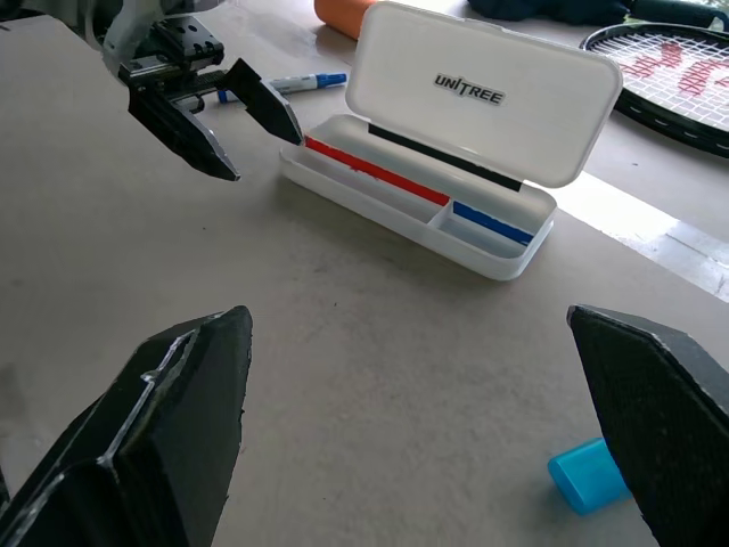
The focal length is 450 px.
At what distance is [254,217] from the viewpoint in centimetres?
30.8

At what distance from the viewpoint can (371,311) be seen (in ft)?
0.835

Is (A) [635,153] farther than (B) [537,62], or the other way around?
(A) [635,153]

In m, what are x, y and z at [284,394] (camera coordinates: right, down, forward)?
(-0.038, 0.058, 0.220)

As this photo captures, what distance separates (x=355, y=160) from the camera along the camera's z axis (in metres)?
0.334

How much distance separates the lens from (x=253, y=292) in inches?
10.39

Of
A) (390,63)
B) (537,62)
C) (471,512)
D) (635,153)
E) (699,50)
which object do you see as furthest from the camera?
(699,50)

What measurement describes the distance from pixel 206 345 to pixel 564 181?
247 millimetres

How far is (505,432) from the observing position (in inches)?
8.16

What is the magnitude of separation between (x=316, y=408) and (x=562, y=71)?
0.741 feet

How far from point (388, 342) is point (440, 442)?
0.058 meters

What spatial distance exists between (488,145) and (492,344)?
5.08 inches

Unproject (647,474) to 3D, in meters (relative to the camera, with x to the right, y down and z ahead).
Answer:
(0.047, 0.033, 0.073)

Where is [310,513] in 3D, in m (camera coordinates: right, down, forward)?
(-0.021, 0.098, 0.184)

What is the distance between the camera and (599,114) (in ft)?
0.811

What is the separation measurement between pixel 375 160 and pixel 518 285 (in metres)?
0.148

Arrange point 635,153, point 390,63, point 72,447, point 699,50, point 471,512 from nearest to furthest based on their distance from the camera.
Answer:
point 72,447
point 471,512
point 390,63
point 635,153
point 699,50

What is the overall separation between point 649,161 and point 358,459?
351 millimetres

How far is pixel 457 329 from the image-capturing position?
246 millimetres

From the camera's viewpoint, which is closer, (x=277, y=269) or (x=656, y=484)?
(x=656, y=484)

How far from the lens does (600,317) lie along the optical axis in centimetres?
8.9

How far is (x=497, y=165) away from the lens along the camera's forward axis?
28.4cm

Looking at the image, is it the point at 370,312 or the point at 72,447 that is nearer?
the point at 72,447
